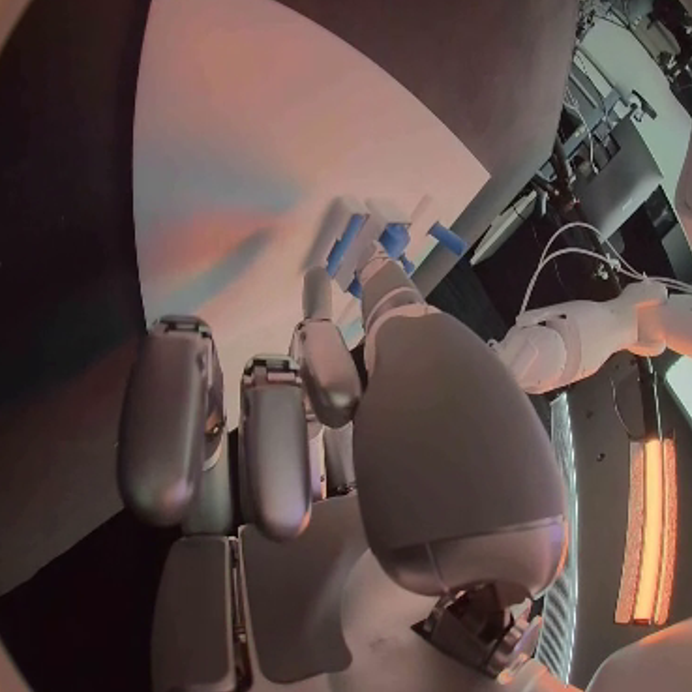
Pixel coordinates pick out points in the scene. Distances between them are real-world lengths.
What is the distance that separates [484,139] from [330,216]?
188 millimetres

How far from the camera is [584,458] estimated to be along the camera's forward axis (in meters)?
1.579

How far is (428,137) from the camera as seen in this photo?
146 mm

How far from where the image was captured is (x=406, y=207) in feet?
0.673

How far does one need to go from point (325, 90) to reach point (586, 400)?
327.5 centimetres

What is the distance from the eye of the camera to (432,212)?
0.786ft

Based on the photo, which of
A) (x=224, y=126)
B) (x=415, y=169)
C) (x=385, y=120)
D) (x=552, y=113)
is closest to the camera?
(x=224, y=126)

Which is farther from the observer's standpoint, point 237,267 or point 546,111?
point 546,111

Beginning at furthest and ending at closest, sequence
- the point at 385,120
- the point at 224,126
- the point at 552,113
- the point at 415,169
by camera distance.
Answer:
the point at 552,113
the point at 415,169
the point at 385,120
the point at 224,126

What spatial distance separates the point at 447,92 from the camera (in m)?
0.120

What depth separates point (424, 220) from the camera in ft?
0.781

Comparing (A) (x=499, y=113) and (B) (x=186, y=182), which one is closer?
(B) (x=186, y=182)

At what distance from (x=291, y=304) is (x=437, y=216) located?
185 millimetres

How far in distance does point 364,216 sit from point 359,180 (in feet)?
0.061

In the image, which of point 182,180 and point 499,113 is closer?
point 182,180

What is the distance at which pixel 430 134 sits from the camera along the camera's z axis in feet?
0.473

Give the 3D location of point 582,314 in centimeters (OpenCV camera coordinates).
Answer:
(39.2, -4.3, 30.4)

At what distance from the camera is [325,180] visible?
0.124m

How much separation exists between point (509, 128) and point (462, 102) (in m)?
0.143

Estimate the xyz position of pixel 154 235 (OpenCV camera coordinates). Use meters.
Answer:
(-0.075, -0.034, 0.079)

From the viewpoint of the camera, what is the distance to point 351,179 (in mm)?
136

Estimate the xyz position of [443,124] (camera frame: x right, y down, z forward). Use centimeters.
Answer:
(6.7, -12.6, 14.4)

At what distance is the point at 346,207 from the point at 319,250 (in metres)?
0.036
